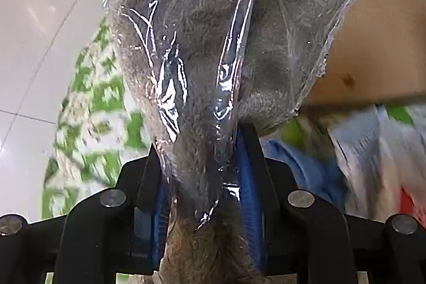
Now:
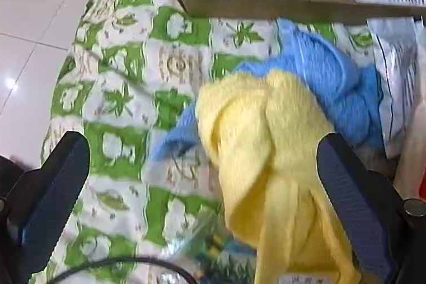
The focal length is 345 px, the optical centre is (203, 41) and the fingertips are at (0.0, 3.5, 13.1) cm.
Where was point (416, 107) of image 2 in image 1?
[379, 196]
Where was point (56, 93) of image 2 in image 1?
[41, 200]
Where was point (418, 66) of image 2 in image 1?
[380, 158]
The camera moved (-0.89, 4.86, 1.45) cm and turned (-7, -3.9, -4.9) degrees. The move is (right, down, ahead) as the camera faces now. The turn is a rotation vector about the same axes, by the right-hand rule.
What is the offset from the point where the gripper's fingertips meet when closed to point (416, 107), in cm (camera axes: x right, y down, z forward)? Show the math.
Same point in image 1: (379, 196)
Lens distortion: too large to triangulate
Depth ≈ 17.3 cm
Right of the camera ≈ 12.6 cm
Down from the camera ≈ 3.9 cm
Offset = (right, down, depth) - fingertips = (12.6, 3.9, 17.3) - (0.0, 3.5, 13.1) = (12.6, 0.4, 4.2) cm
Would closing now pinch that exact spot? no
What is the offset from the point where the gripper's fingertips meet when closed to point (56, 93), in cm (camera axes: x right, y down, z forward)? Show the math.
Same point in image 1: (41, 200)
Lens distortion: too large to triangulate
Depth ≈ 25.2 cm
Right of the camera ≈ -11.5 cm
Down from the camera ≈ 4.1 cm
Offset = (right, down, depth) - fingertips = (-11.5, 4.1, 25.2) - (0.0, 3.5, 13.1) = (-11.5, 0.6, 12.1) cm
Would closing now pinch that exact spot? no
